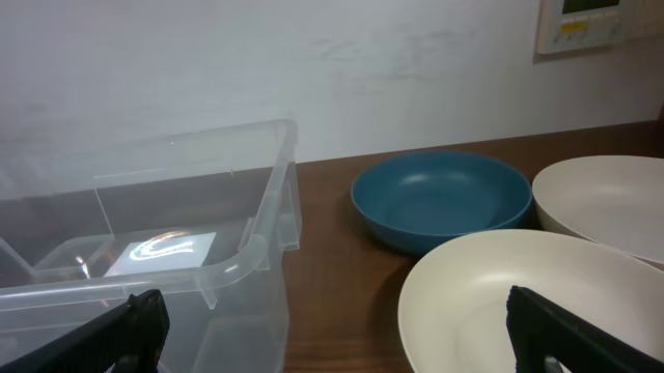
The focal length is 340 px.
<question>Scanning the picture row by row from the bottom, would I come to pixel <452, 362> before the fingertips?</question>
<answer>Yes.</answer>
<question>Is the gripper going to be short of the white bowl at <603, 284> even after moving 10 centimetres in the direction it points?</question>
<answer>Yes.</answer>
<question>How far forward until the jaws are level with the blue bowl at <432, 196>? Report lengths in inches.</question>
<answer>13.5</answer>
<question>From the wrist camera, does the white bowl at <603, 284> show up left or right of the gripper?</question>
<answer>right</answer>
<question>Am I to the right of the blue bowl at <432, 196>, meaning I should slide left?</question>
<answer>No.</answer>
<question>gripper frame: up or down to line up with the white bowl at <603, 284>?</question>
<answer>down</answer>
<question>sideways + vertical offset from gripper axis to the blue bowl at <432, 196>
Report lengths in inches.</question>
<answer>5.5 to the right, 5.3 down</answer>
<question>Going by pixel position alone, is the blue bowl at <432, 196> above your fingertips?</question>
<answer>Yes.</answer>
